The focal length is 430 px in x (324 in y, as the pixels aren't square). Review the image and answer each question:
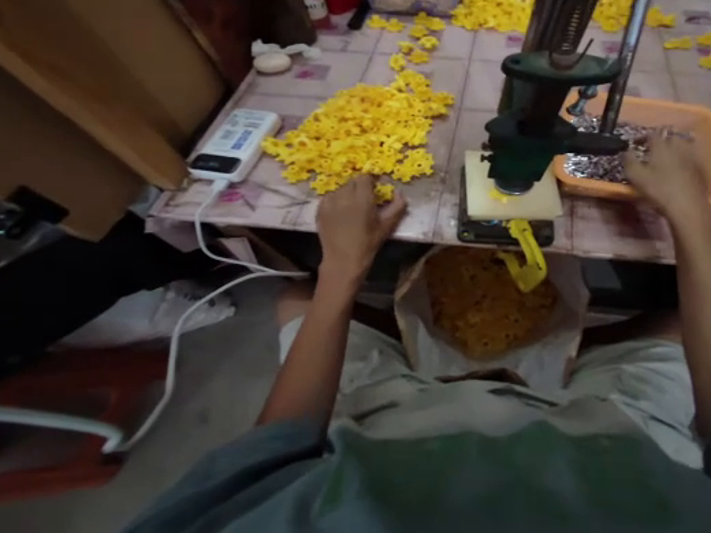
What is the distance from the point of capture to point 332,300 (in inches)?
19.14

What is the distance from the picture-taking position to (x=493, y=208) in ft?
1.509

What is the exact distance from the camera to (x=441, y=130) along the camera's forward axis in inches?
22.65

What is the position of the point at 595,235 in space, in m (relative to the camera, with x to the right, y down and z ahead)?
(0.291, -0.045, 0.485)

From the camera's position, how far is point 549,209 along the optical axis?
457mm

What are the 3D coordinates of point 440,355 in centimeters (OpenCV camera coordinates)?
(14.5, 19.2, 76.4)

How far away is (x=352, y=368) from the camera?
0.660 meters

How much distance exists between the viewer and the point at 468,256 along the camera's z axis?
991 millimetres

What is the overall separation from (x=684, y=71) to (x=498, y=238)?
1.802 feet

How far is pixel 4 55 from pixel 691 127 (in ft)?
2.480

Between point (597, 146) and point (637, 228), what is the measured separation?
0.206 m

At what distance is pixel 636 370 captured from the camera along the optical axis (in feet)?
1.993

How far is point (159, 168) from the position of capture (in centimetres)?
57.4

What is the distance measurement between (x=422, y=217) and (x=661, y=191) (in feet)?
0.913

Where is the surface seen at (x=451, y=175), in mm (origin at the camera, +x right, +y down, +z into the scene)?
(126, -160, 547)

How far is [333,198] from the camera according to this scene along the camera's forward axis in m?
0.514

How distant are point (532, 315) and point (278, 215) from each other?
2.143ft

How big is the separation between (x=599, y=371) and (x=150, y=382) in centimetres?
100.8
